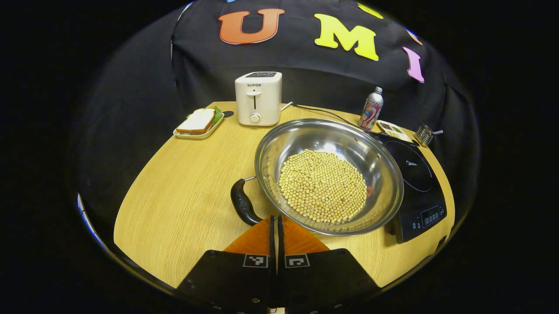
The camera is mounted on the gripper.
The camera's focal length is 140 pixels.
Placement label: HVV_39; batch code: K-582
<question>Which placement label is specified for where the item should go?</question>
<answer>The specified placement label is HVV_39.</answer>
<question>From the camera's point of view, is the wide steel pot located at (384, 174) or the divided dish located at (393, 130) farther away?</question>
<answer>the divided dish</answer>
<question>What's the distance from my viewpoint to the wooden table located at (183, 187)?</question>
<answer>22.7 centimeters</answer>
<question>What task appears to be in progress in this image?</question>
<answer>The gripper appears to be approaching a metal pan in a kitchen-style cooking task.</answer>
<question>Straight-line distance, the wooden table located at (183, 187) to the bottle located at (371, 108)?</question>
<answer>59.2 centimeters</answer>
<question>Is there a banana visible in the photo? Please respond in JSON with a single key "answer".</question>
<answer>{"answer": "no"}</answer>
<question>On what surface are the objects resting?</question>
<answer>A light wooden table</answer>
